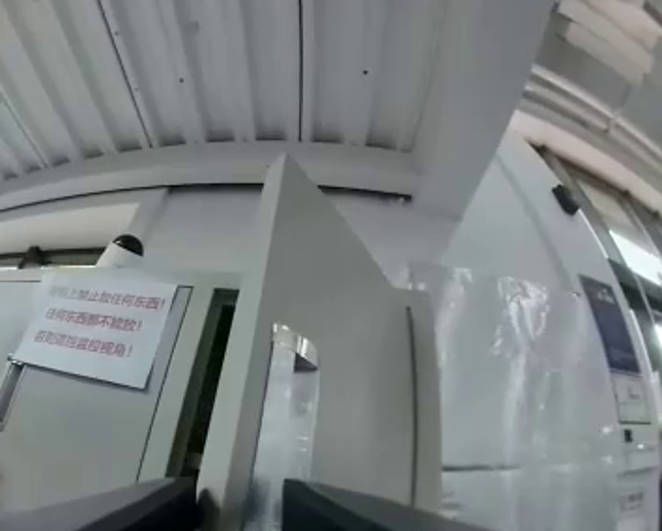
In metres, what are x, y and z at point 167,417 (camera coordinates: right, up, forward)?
(-0.170, -0.161, 0.236)

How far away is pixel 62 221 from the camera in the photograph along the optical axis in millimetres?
1130

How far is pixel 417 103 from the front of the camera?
4.183 ft

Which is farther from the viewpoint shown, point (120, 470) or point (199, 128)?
point (199, 128)

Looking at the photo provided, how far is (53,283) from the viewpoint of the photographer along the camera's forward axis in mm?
296

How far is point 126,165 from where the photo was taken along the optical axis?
117.1cm

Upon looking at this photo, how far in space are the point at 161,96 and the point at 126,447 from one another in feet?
4.724

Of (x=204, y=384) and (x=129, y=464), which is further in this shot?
(x=204, y=384)

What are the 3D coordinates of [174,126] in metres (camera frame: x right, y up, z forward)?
(-0.694, 0.721, 1.229)

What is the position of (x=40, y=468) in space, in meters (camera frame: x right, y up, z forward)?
(-0.310, -0.212, 0.146)

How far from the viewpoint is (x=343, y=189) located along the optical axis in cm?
136.3

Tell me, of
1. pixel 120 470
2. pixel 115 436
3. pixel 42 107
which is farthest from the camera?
pixel 42 107

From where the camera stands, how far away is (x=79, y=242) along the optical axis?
123.3cm

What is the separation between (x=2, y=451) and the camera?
133mm

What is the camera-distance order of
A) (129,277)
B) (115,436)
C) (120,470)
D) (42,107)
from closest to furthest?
1. (120,470)
2. (115,436)
3. (129,277)
4. (42,107)

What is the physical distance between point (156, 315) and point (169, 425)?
148 mm

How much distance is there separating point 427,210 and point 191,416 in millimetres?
1316

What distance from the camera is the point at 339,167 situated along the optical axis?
1.273m

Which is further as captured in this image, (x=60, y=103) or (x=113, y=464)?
(x=60, y=103)

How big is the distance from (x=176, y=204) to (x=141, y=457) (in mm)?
1213

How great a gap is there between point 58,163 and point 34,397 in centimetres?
175.7

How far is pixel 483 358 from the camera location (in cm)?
42.2

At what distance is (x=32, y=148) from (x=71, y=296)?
1689 millimetres
